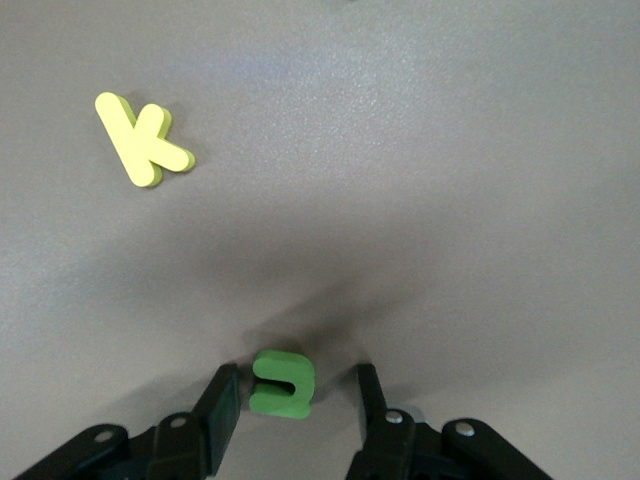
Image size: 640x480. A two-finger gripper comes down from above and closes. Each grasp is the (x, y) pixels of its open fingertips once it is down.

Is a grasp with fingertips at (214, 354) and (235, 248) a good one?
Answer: No

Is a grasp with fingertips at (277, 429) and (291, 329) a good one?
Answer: Yes

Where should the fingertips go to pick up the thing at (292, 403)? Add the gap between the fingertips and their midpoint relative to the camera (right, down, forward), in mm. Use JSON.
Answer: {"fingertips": [[225, 376], [343, 383]], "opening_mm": 46, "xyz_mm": [-14, 54, 151]}

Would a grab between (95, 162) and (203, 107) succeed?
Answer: Yes

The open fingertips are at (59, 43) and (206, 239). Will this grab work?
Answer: Yes

